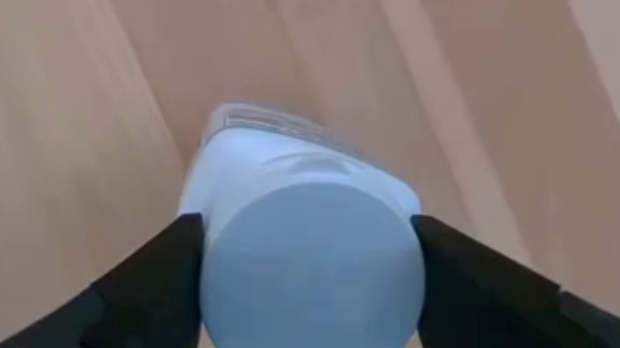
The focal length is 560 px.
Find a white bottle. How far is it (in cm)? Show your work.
Location: (312, 283)
Edge pixels: (206, 225), (423, 297)
Size in the image = √((423 − 206)² + (297 − 225)²) = 229 px
Physical size ≈ 3.8 cm
Depth = focal length × physical size / size in the image = 560 × 3.8 / 229 = 9.3 cm
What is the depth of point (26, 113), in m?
0.180
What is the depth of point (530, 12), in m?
0.190
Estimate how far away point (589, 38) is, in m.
0.191
